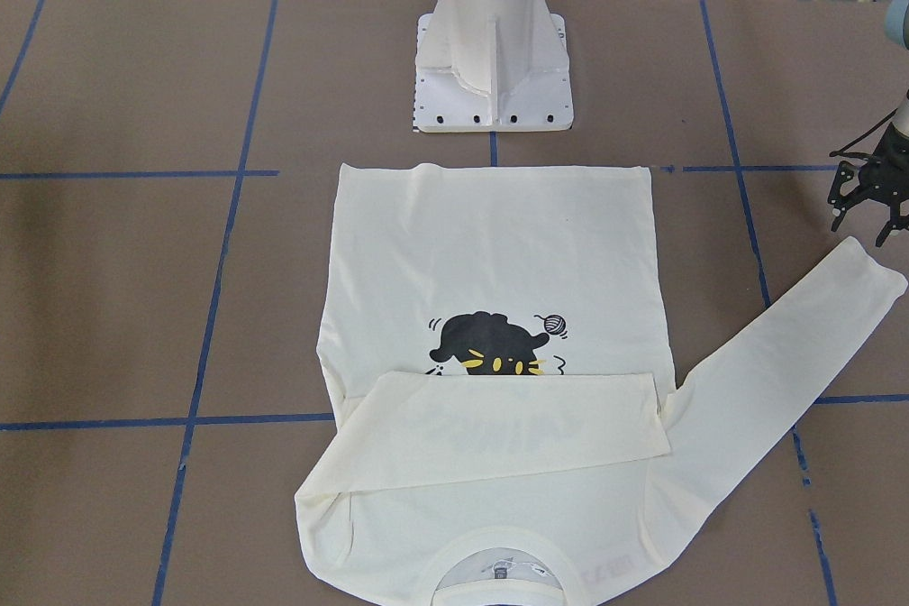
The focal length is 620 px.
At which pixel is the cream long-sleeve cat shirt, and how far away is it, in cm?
(523, 440), 81.2 cm
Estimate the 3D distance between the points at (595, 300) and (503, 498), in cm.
30.9
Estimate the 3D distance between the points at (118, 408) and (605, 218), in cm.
72.4
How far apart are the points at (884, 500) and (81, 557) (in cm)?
99.7
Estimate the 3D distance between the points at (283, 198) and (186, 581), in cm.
55.0
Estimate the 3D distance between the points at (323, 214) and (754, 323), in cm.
66.5
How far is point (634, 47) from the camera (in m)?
1.13
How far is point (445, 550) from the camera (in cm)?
75.2
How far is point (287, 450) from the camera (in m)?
0.80
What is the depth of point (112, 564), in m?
0.73
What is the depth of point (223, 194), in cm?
96.2
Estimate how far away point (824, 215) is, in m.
0.99
